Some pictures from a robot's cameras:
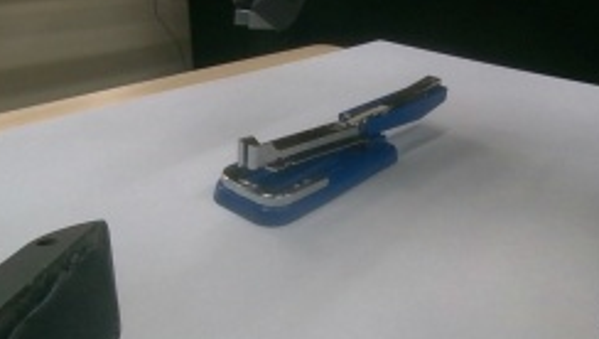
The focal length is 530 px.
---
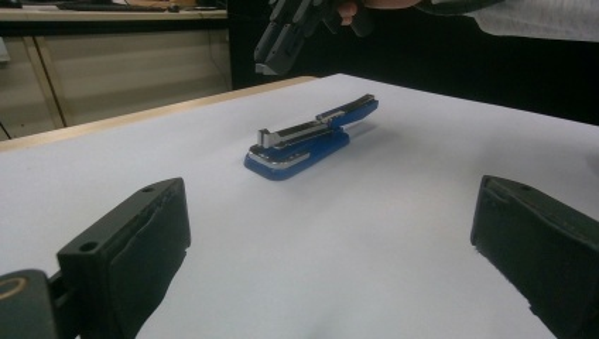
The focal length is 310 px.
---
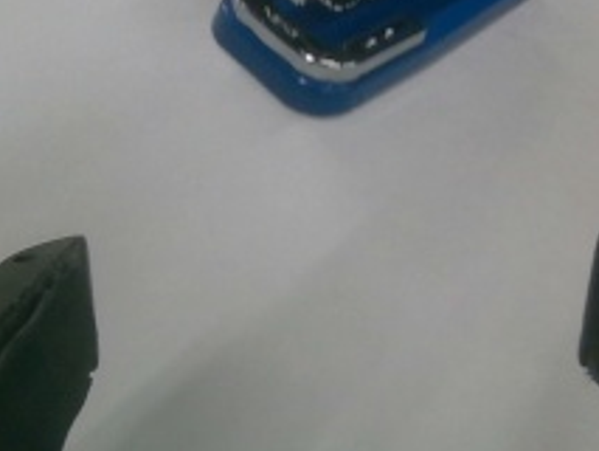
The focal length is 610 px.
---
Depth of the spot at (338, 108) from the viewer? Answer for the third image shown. approximately 18.9 cm
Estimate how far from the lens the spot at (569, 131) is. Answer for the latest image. approximately 21.1 cm
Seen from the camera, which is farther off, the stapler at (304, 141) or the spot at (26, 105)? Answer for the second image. the spot at (26, 105)
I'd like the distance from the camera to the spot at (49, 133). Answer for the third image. approximately 16.5 cm
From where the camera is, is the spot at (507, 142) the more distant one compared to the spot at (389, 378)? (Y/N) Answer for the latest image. Y
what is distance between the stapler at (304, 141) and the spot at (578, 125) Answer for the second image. approximately 48.9 cm
